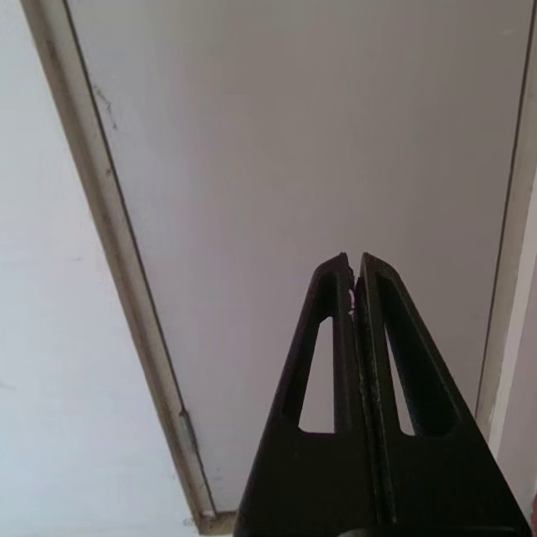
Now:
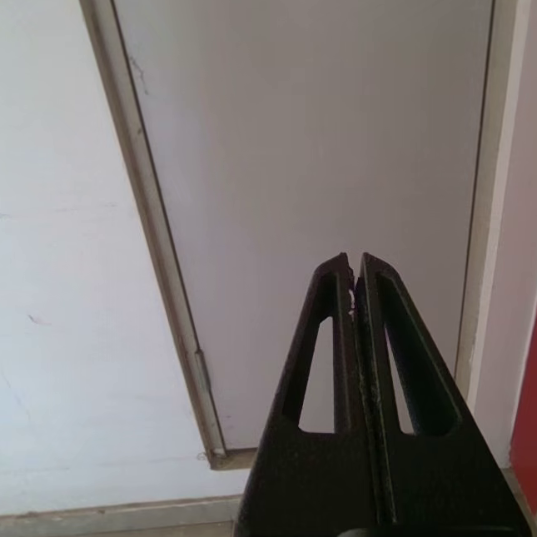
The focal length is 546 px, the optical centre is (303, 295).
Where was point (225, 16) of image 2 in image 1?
[207, 36]
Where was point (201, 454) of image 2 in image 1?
[188, 520]
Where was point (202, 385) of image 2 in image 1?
[188, 447]
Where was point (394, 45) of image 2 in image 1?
[411, 70]
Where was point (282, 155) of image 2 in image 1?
[278, 197]
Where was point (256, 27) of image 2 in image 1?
[245, 50]
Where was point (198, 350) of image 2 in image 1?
[183, 411]
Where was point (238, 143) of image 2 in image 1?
[225, 184]
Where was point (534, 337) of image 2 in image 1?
out of view
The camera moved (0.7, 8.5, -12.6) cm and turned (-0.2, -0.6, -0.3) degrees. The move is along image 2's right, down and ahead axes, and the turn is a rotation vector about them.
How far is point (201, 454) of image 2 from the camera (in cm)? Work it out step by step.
Same point in image 1: (188, 520)
Lens distortion: small
With the camera's turn undone = (188, 520) rotated by (0.2, 0.6, 0.3) degrees = (193, 517)
Shift in y = 517 − 454 = 63 px
Pixels from centre = 517 − 295 = 222 px
Depth = (focal length × move down − pixels from centre × move ahead) ÷ shift = (546 × 8.5 − 222 × (-12.6)) ÷ 63 = (4641 − (-2797.2)) ÷ 63 = 7438.2 ÷ 63 = 118.1 cm
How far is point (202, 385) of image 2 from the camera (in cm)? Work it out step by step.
Same point in image 1: (188, 447)
Lens distortion: small
With the camera's turn undone = (188, 447) rotated by (0.2, 0.6, 0.3) degrees = (193, 444)
Shift in y = 444 − 385 = 59 px
Pixels from centre = 444 − 295 = 149 px
Depth = (focal length × move down − pixels from centre × move ahead) ÷ shift = (546 × 8.5 − 149 × (-12.6)) ÷ 59 = (4641 − (-1877.4)) ÷ 59 = 6518.4 ÷ 59 = 110.5 cm
